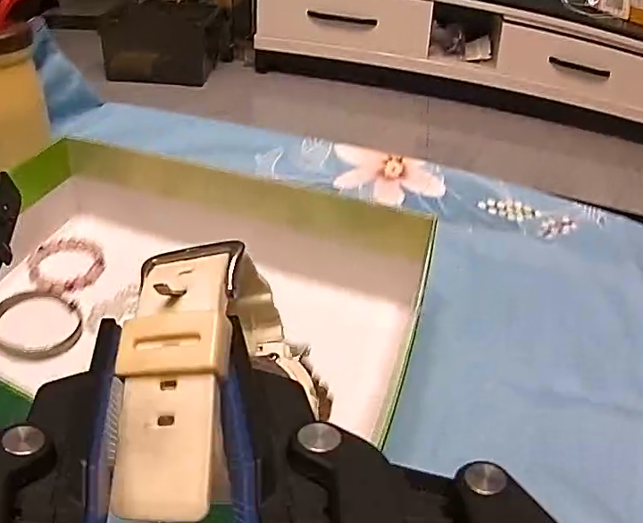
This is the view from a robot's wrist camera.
Input: Need depth of point (467, 63) from the camera. I need it in meters.
Output: That's 1.73m.
Input: Point (55, 484) closer than point (428, 342)?
Output: yes
Input: Can you tell how far point (605, 23) is from the camera in meters?
Output: That's 1.58m.
Input: How far back from the lens is point (305, 76) in meters?
Output: It's 1.90m away.
Input: Along the viewing direction, how far away is point (434, 466) in meters?
Output: The depth is 0.28m.
Input: Looking at this photo, what's the depth of point (249, 424) in meters?
Output: I'd estimate 0.09m.
Input: how far is it point (428, 342) to point (605, 23)
I need it in meters.
Output: About 1.75m apart.
